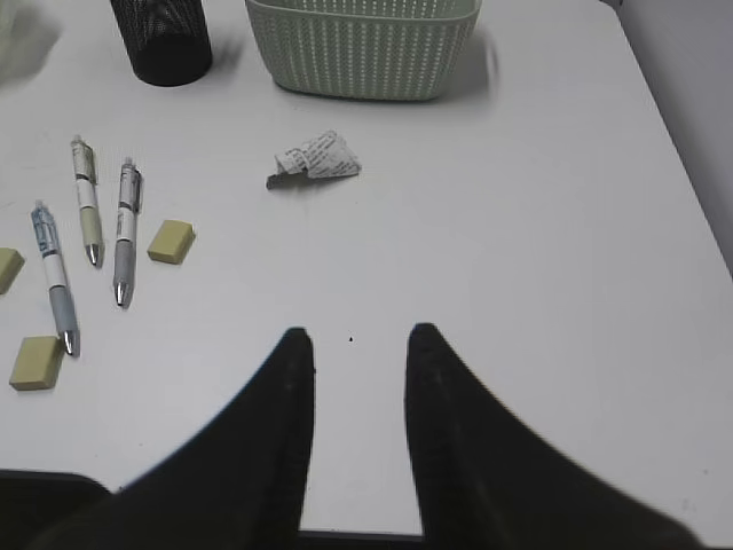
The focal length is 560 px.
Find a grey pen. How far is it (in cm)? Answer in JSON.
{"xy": [44, 226], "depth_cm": 40.9}
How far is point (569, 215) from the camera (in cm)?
43.3
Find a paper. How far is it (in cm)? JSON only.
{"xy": [322, 157], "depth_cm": 43.9}
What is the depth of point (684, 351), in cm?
36.5
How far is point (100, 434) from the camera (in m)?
0.326
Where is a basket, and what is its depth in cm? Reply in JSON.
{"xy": [345, 48], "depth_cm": 46.0}
